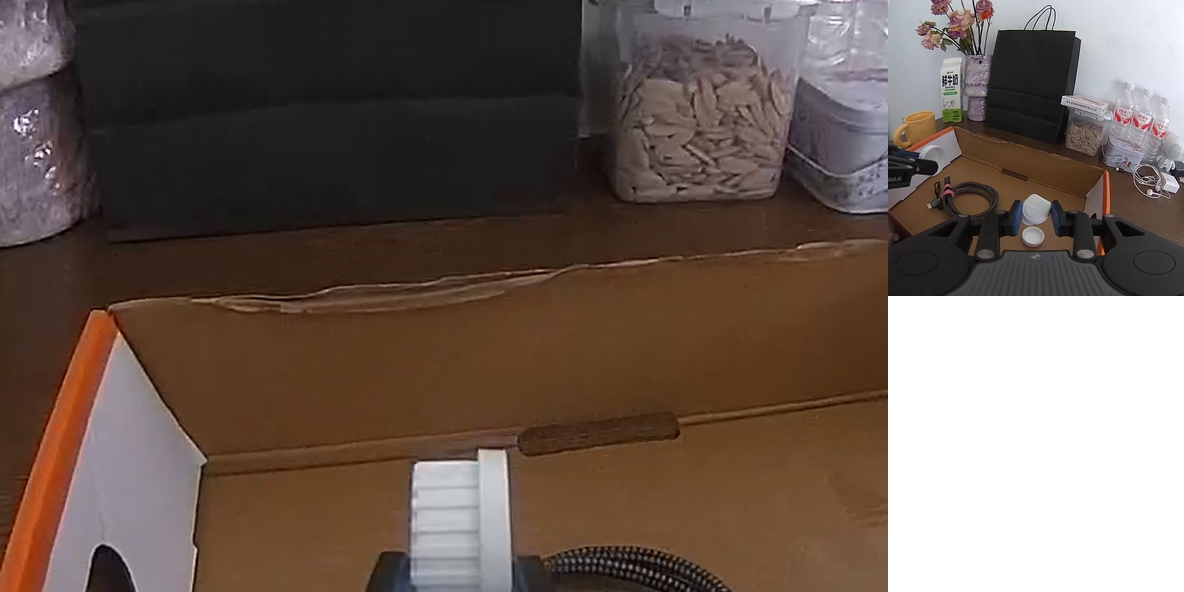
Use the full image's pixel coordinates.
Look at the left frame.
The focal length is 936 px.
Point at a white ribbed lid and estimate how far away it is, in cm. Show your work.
Pixel: (462, 527)
Edges: (412, 563), (513, 563)
Apparent size = 513 - 412 = 101 px
Physical size: about 1.6 cm
Depth = focal length * physical size / apparent size = 936 * 1.6 / 101 = 14.8 cm
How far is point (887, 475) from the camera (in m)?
0.304
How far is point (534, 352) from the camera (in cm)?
31.2
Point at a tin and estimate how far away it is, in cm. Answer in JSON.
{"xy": [887, 137], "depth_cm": 46.2}
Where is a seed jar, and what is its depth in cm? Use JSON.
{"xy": [700, 113], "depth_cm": 46.5}
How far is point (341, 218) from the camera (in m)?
0.482
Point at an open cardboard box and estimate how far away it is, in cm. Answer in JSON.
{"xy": [532, 373], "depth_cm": 31.6}
